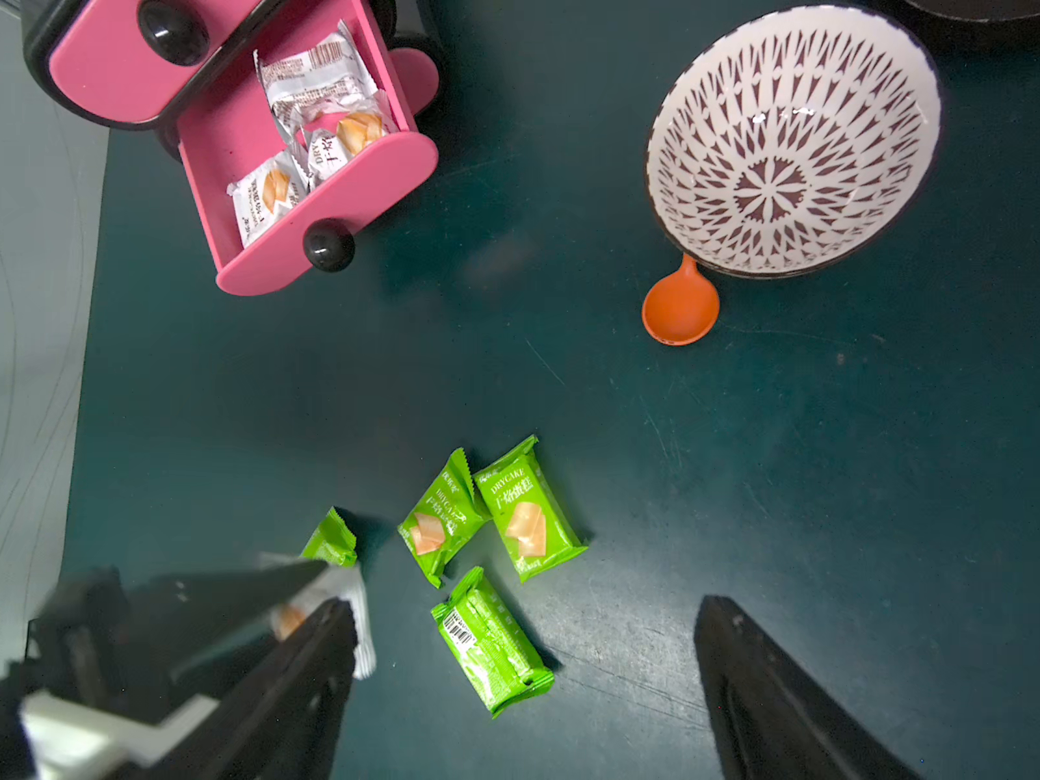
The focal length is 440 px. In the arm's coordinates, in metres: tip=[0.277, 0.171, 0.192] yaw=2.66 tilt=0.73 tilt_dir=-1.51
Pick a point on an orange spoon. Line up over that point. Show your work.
Orange spoon: pixel (679, 312)
Spot straight below the gripper: (647, 518)
Error right in the image ≈ 0.023 m
Error up in the image ≈ 0.113 m
Image right, in the arm's axes = (cos(yaw), sin(yaw)) = (cos(2.66), sin(2.66)) = (-0.886, 0.463)
Image up, in the arm's axes = (-sin(yaw), cos(yaw)) = (-0.463, -0.886)
Move = error right · image right + error up · image up = 0.023 · (-0.886, 0.463) + 0.113 · (-0.463, -0.886) = (-0.073, -0.089) m
Target = tip + move = (0.277, 0.171) + (-0.073, -0.089) = (0.204, 0.082) m
Length of the move = √((-0.073)² + (-0.089)²) = 0.115 m
Already lined up (within 0.02 m)? 0.115 ≥ 0.02, so no
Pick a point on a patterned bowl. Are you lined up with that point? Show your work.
Patterned bowl: pixel (792, 135)
Spot straight below the gripper: (647, 518)
Error right in the image ≈ 0.084 m
Error up in the image ≈ 0.188 m
Image right, in the arm's axes = (cos(yaw), sin(yaw)) = (cos(2.66), sin(2.66)) = (-0.886, 0.463)
Image up, in the arm's axes = (-sin(yaw), cos(yaw)) = (-0.463, -0.886)
Move = error right · image right + error up · image up = 0.084 · (-0.886, 0.463) + 0.188 · (-0.463, -0.886) = (-0.161, -0.128) m
Target = tip + move = (0.277, 0.171) + (-0.161, -0.128) = (0.116, 0.043) m
Length of the move = √((-0.161)² + (-0.128)²) = 0.206 m
Lined up (within 0.02 m)? 0.206 ≥ 0.02, so no
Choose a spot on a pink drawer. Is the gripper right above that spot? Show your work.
Pink drawer: pixel (344, 197)
Spot straight below the gripper: (647, 518)
Error right in the image ≈ -0.155 m
Error up in the image ≈ 0.177 m
Image right, in the arm's axes = (cos(yaw), sin(yaw)) = (cos(2.66), sin(2.66)) = (-0.886, 0.463)
Image up, in the arm's axes = (-sin(yaw), cos(yaw)) = (-0.463, -0.886)
Move = error right · image right + error up · image up = -0.155 · (-0.886, 0.463) + 0.177 · (-0.463, -0.886) = (0.055, -0.229) m
Target = tip + move = (0.277, 0.171) + (0.055, -0.229) = (0.332, -0.058) m
Length of the move = √(0.055² + (-0.229)²) = 0.236 m
Lined up (within 0.02 m)? 0.236 ≥ 0.02, so no
